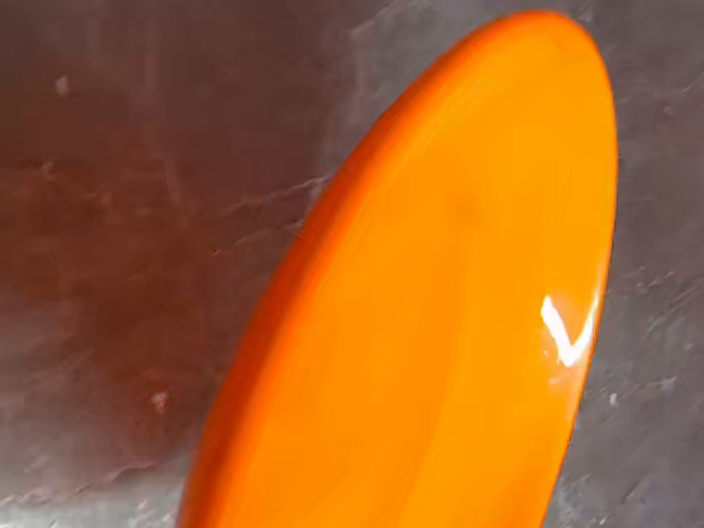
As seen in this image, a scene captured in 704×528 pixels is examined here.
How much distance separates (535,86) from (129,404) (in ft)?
0.371

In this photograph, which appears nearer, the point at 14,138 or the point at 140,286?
the point at 14,138

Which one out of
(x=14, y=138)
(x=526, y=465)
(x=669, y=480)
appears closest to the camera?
(x=14, y=138)

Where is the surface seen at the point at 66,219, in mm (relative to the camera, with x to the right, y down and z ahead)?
(-66, -10, 159)

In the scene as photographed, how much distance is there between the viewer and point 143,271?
0.584 ft

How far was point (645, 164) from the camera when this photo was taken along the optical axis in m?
0.405

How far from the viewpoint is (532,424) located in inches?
7.53

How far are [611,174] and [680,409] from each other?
0.369 m

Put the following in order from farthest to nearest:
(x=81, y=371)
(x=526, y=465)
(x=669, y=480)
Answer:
(x=669, y=480) → (x=526, y=465) → (x=81, y=371)

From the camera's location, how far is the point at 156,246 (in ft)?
0.592

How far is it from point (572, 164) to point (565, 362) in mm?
52

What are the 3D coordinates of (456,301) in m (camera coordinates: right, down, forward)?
(0.019, 0.007, 0.158)

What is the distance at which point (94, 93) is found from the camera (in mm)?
161

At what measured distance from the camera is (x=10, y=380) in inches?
5.99

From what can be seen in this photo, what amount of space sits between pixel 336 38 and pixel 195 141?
5.8cm

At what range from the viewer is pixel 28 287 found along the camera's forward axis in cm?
15.3

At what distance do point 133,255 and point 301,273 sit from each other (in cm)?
10.4

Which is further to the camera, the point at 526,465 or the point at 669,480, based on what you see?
the point at 669,480

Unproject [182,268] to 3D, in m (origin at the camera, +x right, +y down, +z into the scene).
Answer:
(-0.045, 0.001, 0.188)

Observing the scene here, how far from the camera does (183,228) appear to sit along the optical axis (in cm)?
18.6

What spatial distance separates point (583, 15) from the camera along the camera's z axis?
0.337 metres

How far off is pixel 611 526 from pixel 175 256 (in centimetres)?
34.4

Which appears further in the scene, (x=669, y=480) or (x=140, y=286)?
(x=669, y=480)
